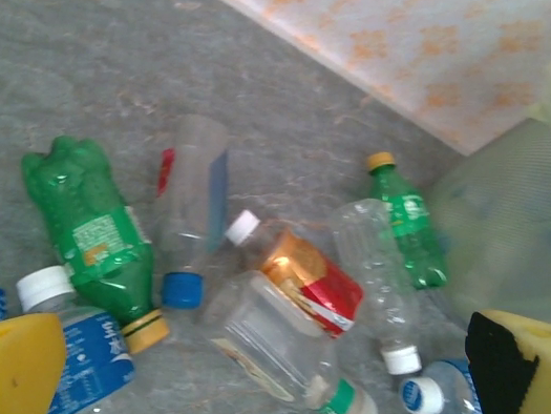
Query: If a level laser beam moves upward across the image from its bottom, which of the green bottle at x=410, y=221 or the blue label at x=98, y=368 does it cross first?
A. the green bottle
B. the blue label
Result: B. the blue label
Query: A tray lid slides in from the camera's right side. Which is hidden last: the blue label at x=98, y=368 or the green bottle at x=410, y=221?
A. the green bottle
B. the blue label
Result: B. the blue label
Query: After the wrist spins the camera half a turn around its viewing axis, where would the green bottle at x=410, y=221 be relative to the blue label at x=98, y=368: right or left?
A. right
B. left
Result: B. left
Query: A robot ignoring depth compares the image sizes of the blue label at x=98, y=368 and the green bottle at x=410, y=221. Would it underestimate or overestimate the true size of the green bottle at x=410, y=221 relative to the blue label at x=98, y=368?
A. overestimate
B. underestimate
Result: B. underestimate
